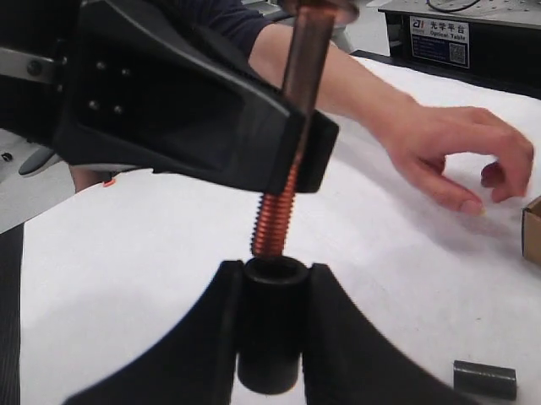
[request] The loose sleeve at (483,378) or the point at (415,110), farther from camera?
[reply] the point at (415,110)
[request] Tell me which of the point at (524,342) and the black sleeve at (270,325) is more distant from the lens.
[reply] the point at (524,342)
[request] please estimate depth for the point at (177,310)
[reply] 15.1 in
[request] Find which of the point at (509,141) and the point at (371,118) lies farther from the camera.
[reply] the point at (371,118)
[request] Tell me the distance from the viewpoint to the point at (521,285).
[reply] 11.7 in
